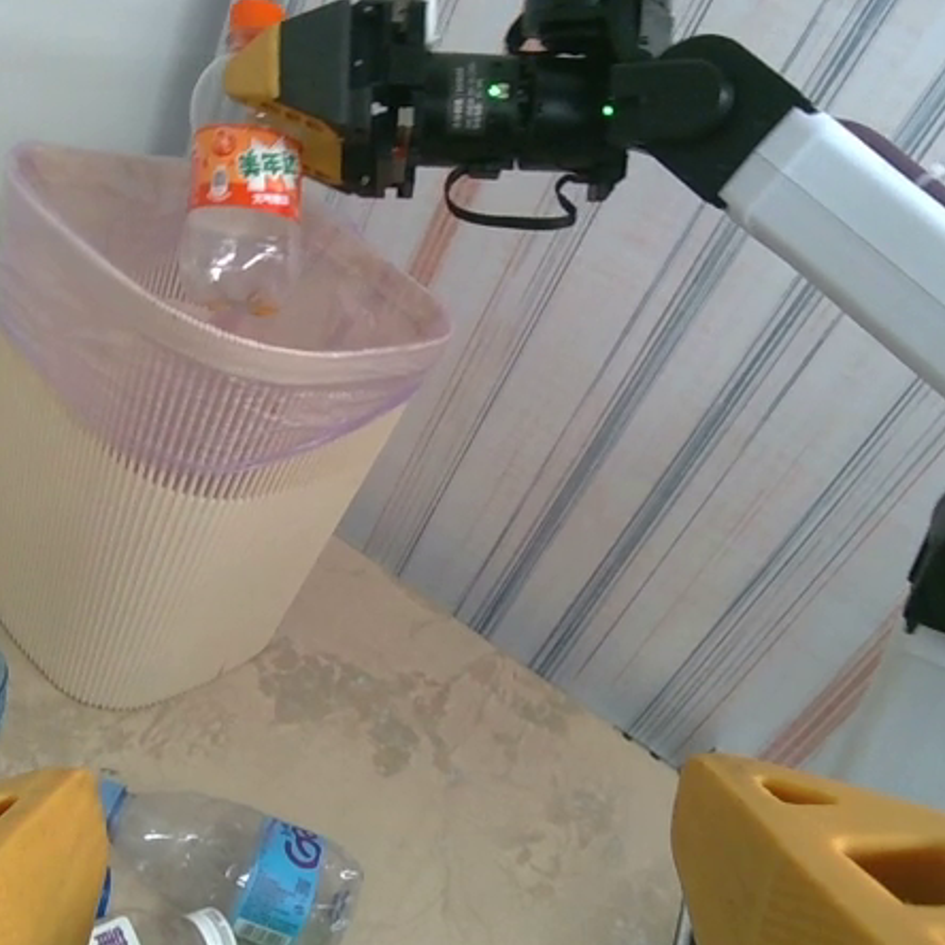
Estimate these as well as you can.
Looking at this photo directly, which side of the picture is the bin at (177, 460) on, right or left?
left
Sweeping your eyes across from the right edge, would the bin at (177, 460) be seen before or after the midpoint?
after
